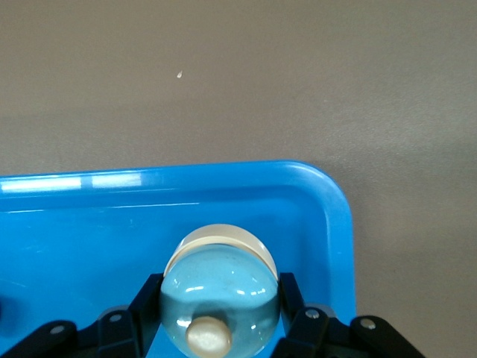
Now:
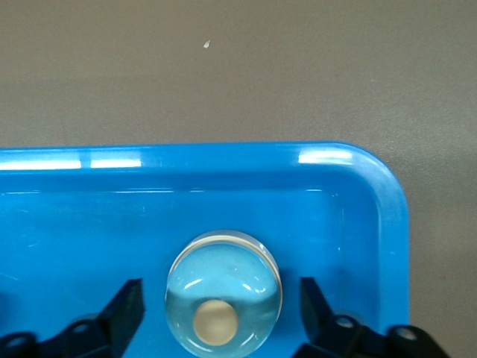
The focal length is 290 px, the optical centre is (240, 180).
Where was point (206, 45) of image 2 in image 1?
[179, 76]
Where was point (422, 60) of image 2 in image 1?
[368, 82]
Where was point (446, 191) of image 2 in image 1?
[393, 195]
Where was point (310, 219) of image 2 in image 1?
[276, 224]
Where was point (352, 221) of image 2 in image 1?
[310, 226]
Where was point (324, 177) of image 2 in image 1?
[282, 190]
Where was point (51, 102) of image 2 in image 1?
[46, 130]
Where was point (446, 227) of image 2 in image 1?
[394, 227]
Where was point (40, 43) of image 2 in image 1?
[34, 79]
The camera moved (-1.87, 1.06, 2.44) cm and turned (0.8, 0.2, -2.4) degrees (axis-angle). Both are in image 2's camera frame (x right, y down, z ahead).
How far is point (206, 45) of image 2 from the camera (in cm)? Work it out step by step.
In image 1: (179, 76)
Lens distortion: small
With the camera's turn undone = (179, 76) rotated by (-0.8, -0.2, 2.4) degrees = (183, 78)
Disparity in y = 78 - 45 = 33 px
Pixels from centre = 78 - 180 = -102 px
Depth = (focal length × move down - pixels from centre × move ahead) / disparity = (290 × 1.06 - (-102) × 2.44) / 33 = (307.4 - (-248.88)) / 33 = 556.28 / 33 = 16.9 cm
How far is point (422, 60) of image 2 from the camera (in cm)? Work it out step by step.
In image 1: (368, 82)
Lens distortion: small
With the camera's turn undone = (368, 82) rotated by (-0.8, -0.2, 2.4) degrees = (370, 92)
Disparity in x = 370 - 422 = -52 px
Pixels from centre = 370 - 240 = 130 px
Depth = (focal length × move right - pixels from centre × move ahead) / disparity = (290 × (-1.87) - 130 × 2.44) / (-52) = (-542.3 - 317.2) / (-52) = -859.5 / (-52) = 16.5 cm
